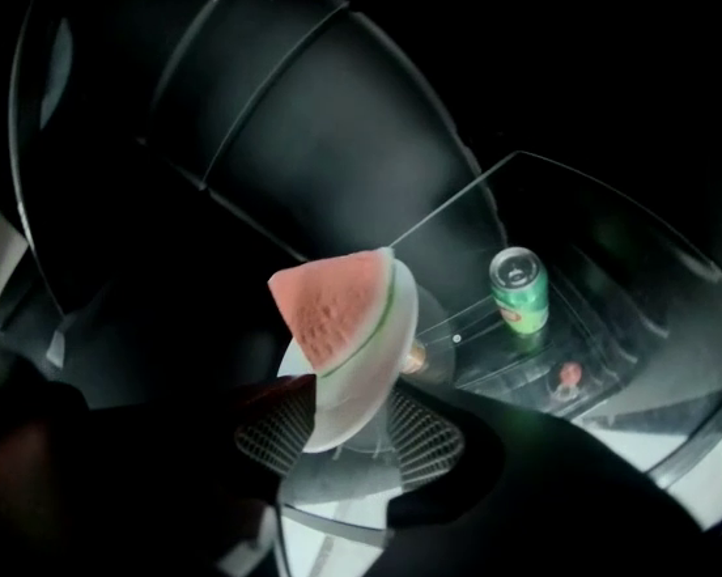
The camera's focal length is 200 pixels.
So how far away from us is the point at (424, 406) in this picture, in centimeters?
7.0 cm
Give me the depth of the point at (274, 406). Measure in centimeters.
6.4 cm
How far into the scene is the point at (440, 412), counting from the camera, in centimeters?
6.4 cm
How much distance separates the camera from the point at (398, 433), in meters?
0.087 m
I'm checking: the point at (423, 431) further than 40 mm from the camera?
Yes
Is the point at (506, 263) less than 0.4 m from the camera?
Yes
